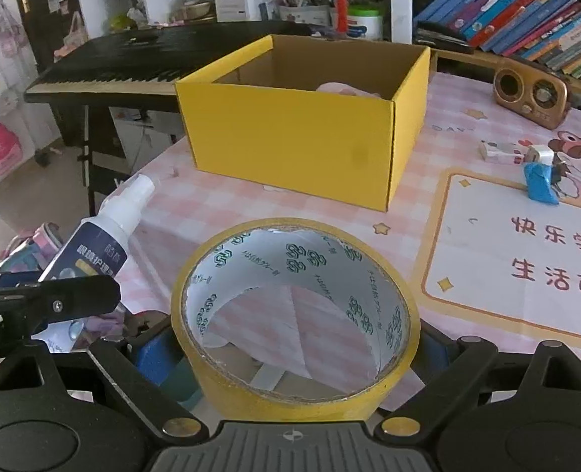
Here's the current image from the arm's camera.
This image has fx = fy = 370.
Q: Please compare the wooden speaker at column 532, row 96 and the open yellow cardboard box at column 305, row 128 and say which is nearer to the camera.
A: the open yellow cardboard box
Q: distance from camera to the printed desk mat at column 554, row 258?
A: 28.6 centimeters
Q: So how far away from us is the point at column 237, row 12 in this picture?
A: 86.2 centimeters
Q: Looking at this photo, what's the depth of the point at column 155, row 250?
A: 40.8 centimeters
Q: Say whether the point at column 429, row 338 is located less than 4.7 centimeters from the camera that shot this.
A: no
